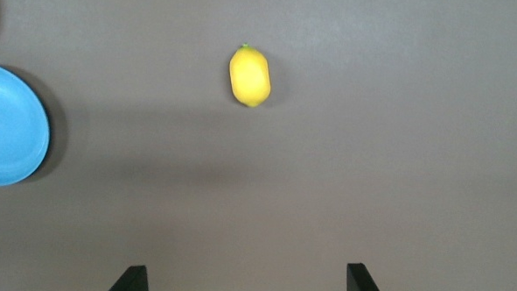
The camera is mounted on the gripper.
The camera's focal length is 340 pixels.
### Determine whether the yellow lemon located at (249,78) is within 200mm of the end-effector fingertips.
no

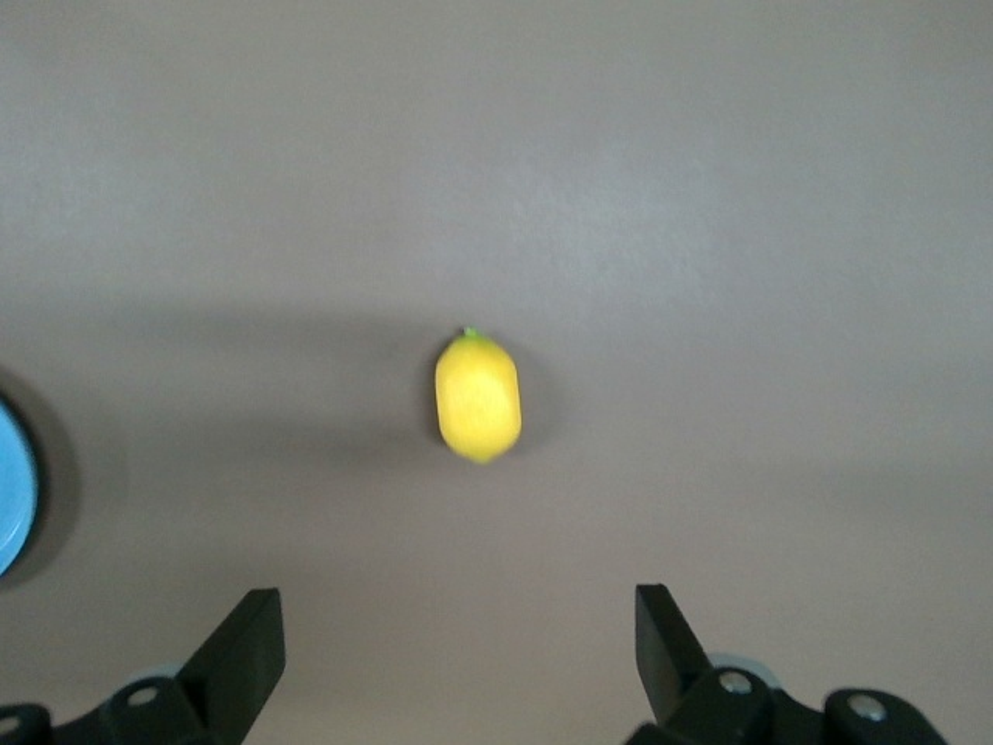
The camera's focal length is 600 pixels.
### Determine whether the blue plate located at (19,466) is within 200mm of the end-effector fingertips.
no

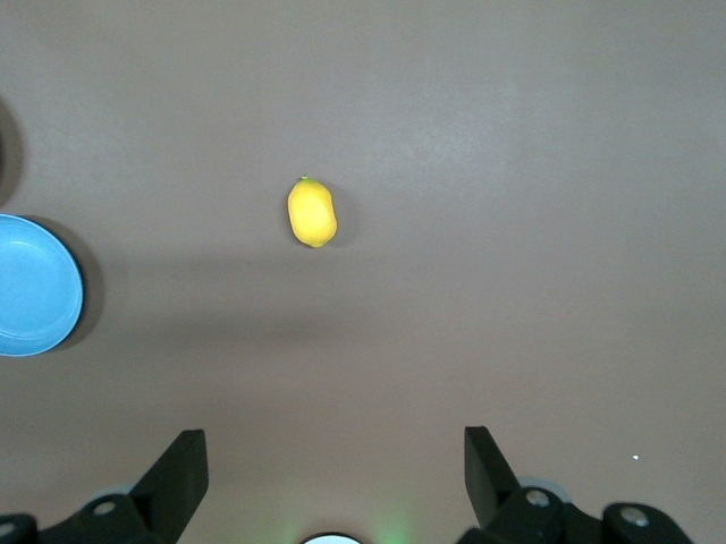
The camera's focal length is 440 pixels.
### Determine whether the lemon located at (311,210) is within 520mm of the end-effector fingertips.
yes

